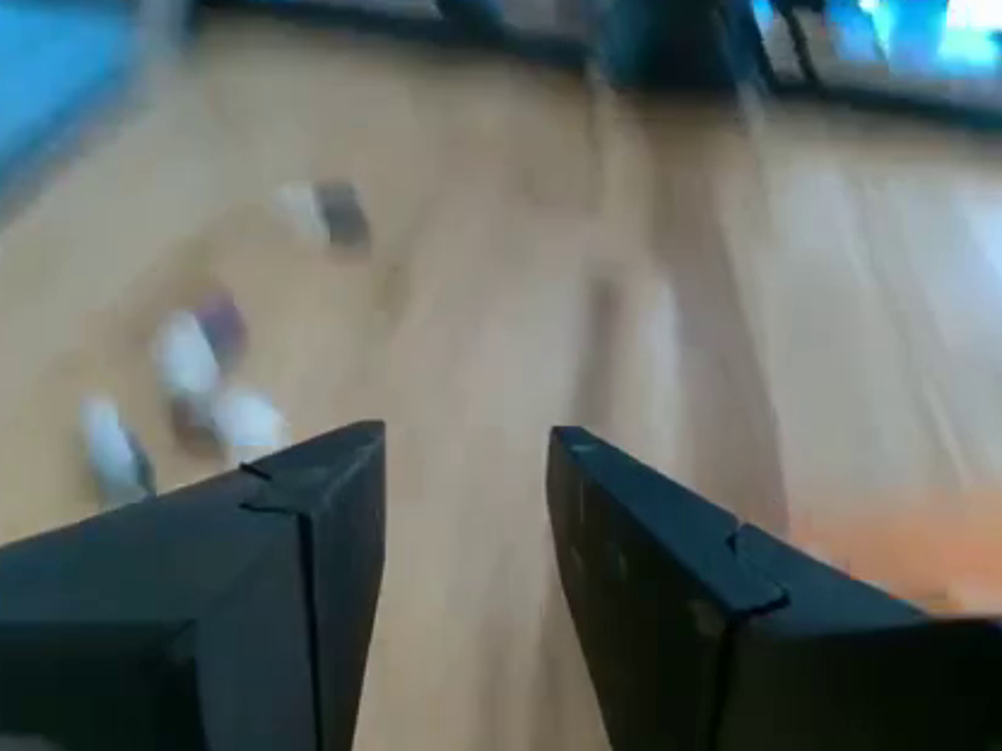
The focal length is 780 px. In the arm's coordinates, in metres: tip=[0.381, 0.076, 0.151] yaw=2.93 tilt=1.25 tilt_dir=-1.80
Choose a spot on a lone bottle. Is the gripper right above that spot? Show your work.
Lone bottle: pixel (343, 217)
Where the gripper would land: below the picture
Gap right in the picture ≈ -0.038 m
Gap up in the picture ≈ 0.296 m
Picture right, in the arm's axes = (cos(yaw), sin(yaw)) = (cos(2.93), sin(2.93)) = (-0.978, 0.210)
Picture up, in the arm's axes = (-sin(yaw), cos(yaw)) = (-0.210, -0.978)
Move = gap right * picture right + gap up * picture up = -0.038 * (-0.978, 0.210) + 0.296 * (-0.210, -0.978) = (-0.025, -0.297) m
Target = tip + move = (0.381, 0.076) + (-0.025, -0.297) = (0.356, -0.221) m
Length of the move = sqrt((-0.025)^2 + (-0.297)^2) = 0.298 m
Lined up (within 0.02 m)? 0.298 >= 0.02, so no
